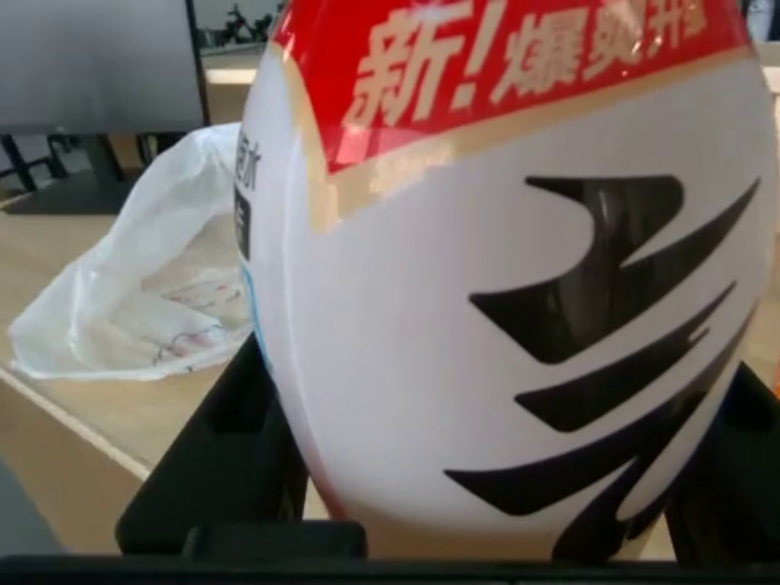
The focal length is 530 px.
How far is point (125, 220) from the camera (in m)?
0.539
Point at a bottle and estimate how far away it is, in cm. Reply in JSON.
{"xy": [520, 277], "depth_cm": 5.7}
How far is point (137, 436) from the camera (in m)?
0.374
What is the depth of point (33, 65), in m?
0.828
